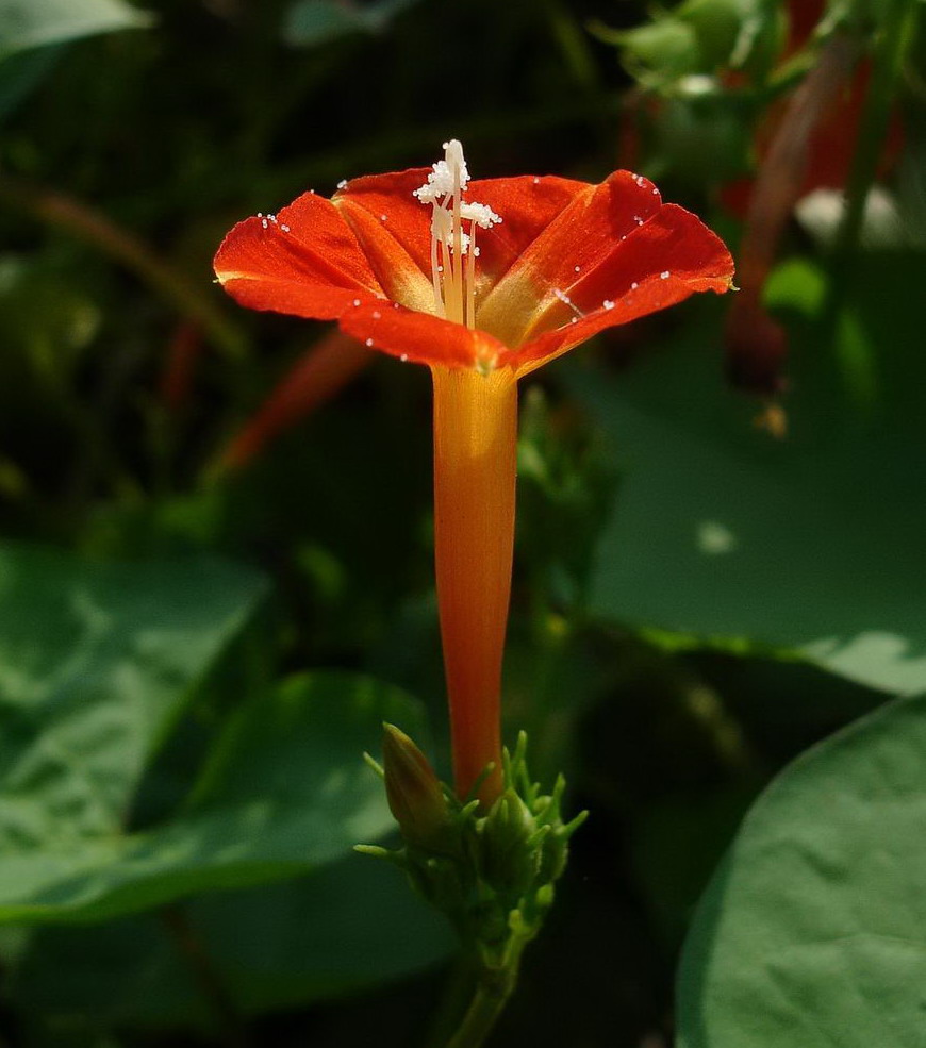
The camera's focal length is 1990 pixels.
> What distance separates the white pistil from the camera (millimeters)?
127 mm
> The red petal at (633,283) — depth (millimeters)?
118 mm
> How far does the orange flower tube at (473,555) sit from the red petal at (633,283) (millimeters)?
19 mm
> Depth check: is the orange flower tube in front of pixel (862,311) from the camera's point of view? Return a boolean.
true
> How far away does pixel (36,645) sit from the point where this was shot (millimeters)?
166 mm
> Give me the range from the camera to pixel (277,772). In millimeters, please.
155 mm
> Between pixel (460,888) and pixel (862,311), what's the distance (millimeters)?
73 mm
